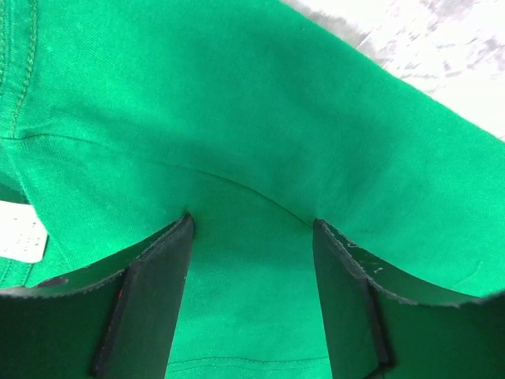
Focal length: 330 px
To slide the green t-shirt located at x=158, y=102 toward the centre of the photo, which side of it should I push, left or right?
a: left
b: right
a
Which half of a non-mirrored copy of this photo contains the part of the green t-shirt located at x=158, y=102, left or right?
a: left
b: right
a
